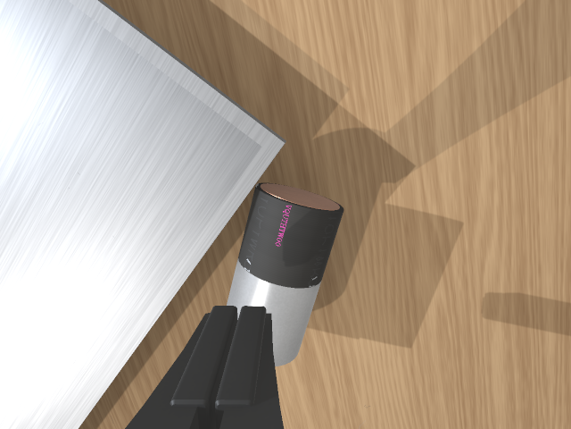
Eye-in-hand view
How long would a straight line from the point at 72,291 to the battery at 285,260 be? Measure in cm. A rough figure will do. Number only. 10
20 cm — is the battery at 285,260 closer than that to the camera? Yes
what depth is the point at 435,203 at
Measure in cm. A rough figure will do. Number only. 13
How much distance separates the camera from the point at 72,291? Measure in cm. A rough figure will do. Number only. 14
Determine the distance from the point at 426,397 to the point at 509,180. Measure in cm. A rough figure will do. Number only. 11
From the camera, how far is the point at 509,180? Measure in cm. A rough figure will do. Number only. 13
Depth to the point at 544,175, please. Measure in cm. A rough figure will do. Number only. 13
